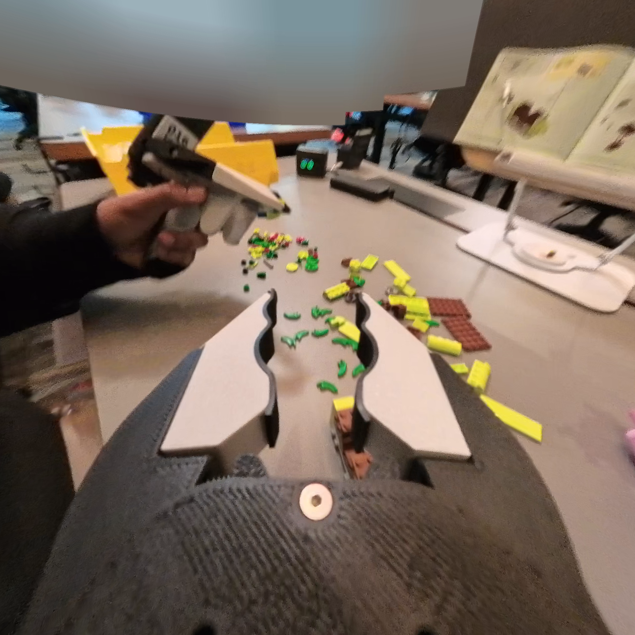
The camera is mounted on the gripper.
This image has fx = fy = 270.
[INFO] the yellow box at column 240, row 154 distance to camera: 48 cm
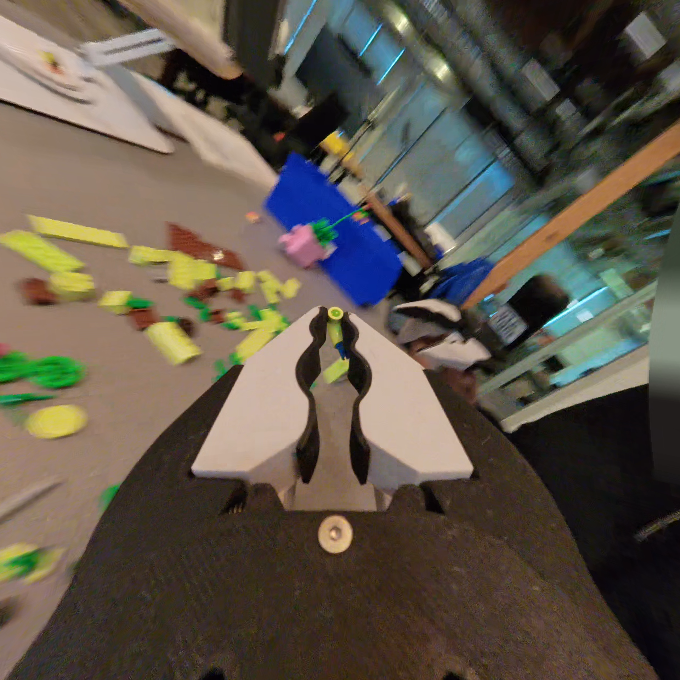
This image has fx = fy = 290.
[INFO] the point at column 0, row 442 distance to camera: 12 cm
